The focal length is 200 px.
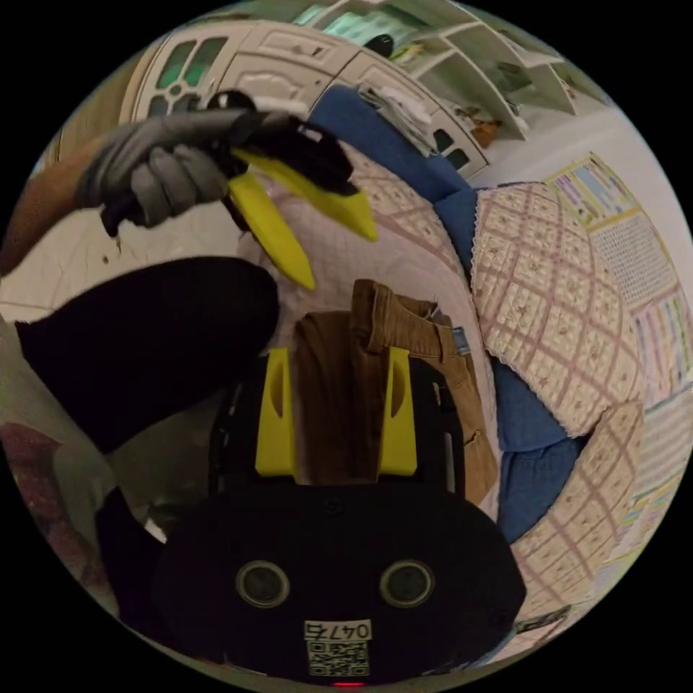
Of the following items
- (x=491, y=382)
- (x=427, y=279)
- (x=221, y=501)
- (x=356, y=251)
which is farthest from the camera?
(x=491, y=382)

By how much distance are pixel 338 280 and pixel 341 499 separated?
0.295m

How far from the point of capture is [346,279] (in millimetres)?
309

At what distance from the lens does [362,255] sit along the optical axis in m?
0.346

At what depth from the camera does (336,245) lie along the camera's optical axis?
0.321 m

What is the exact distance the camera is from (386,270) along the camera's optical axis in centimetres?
36.9

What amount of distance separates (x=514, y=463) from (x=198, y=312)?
89.4 centimetres

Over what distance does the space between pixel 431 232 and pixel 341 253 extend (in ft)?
1.665

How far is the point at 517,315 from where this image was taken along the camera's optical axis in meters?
0.497

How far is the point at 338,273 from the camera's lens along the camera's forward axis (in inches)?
11.96

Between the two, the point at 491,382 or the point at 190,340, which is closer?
the point at 190,340

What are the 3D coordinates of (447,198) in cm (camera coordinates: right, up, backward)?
(45.7, 71.2, -71.1)

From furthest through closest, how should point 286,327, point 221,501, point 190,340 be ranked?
point 286,327, point 190,340, point 221,501

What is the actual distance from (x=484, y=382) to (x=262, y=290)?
0.599 meters

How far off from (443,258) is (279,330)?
0.590 metres

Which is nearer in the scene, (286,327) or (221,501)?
(221,501)

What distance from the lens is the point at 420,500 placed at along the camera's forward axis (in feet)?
0.151

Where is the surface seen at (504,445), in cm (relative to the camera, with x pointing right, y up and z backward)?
(53.1, -31.8, -52.9)

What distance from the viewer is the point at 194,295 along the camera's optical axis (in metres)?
0.173

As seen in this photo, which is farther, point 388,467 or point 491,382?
point 491,382

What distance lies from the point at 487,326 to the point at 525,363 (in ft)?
0.564

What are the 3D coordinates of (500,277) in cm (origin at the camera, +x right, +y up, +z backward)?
(50.7, 25.1, -54.0)

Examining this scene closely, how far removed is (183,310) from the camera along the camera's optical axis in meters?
0.166
